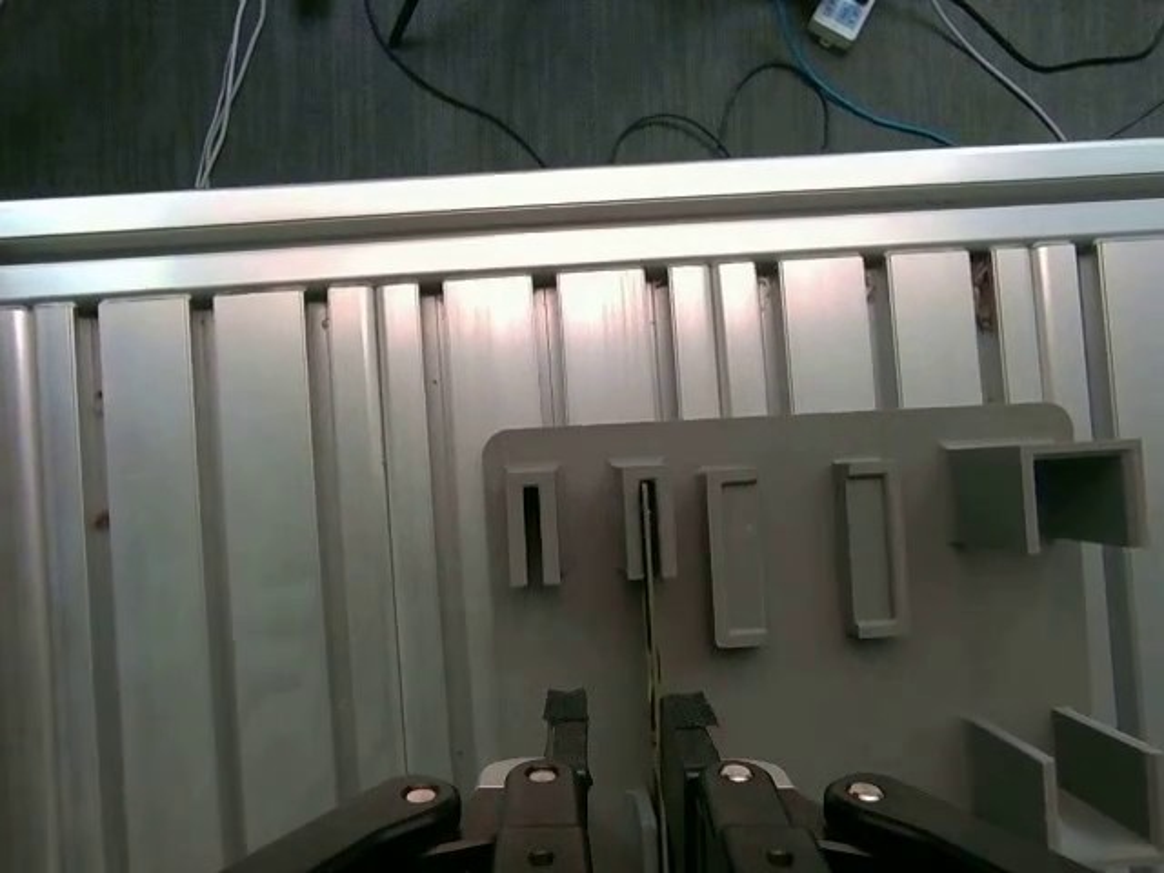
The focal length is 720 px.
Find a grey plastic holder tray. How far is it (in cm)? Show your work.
Location: (855, 619)
Opposite edges: (497, 659), (1085, 632)
Size in pixels = sqrt((1085 - 497)^2 + (659 - 632)^2) = 589 px
Actual size ≈ 20.5 cm
Distance = focal length * actual size / size in pixels = 720 * 20.5 / 589 = 25.1 cm
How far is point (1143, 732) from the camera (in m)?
0.256
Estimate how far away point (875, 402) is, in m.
0.258
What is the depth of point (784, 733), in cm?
24.4
